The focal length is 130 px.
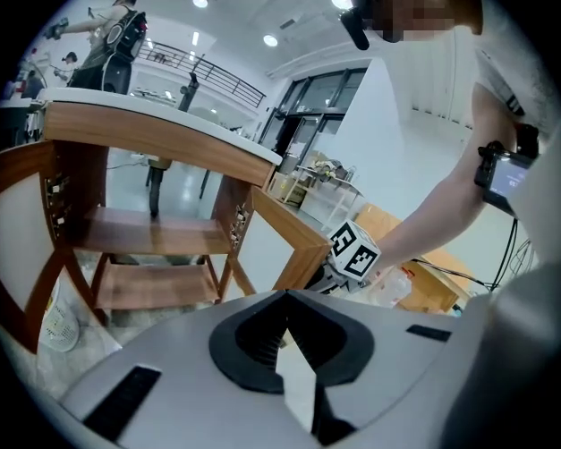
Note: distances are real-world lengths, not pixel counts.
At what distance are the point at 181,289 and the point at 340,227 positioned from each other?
691 millimetres

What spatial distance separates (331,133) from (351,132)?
83.0 centimetres

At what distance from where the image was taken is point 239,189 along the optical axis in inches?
17.78

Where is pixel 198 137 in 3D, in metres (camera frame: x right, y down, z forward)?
(-0.171, -0.180, 0.227)

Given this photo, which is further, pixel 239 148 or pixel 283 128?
pixel 283 128

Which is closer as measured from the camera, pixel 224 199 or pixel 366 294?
pixel 224 199

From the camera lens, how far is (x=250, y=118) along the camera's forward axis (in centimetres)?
480.7

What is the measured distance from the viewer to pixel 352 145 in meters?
2.19

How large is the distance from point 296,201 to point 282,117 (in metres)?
3.54

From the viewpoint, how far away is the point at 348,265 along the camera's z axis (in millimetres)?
203

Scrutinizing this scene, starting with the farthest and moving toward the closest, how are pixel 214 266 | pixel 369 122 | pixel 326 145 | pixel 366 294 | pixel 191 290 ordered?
pixel 326 145, pixel 369 122, pixel 366 294, pixel 214 266, pixel 191 290

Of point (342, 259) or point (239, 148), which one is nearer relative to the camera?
point (342, 259)

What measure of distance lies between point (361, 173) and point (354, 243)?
8.032ft

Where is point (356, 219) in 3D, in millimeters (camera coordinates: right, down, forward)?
(1243, -80, 2031)

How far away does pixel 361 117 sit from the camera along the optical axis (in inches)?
80.22

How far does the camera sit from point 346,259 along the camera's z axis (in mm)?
199

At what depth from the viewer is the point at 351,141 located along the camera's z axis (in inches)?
86.96

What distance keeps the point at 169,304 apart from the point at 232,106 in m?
6.52

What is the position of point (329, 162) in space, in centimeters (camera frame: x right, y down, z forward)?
(78.4, -99.9, 197.4)

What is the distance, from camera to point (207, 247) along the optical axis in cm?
42.7

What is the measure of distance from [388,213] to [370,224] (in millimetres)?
320

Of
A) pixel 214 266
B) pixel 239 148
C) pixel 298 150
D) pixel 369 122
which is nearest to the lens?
pixel 239 148

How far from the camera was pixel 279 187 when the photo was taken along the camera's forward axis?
2481mm
